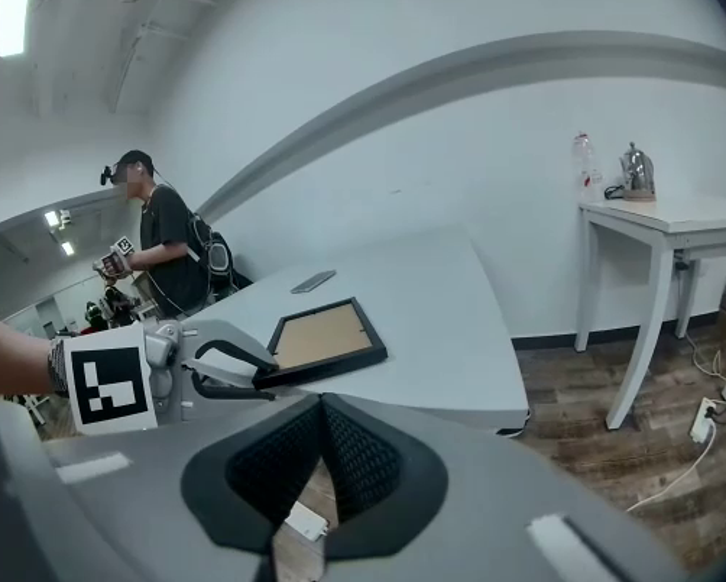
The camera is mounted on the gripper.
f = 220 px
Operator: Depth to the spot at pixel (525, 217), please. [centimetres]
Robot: 89.2 centimetres
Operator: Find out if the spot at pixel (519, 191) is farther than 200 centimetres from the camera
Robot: No
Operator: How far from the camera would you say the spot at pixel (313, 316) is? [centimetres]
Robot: 39.8 centimetres
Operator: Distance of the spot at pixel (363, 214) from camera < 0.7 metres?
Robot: No
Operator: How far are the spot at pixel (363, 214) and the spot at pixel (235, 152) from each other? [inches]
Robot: 39.3 inches
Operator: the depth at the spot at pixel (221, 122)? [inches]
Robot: 43.4 inches
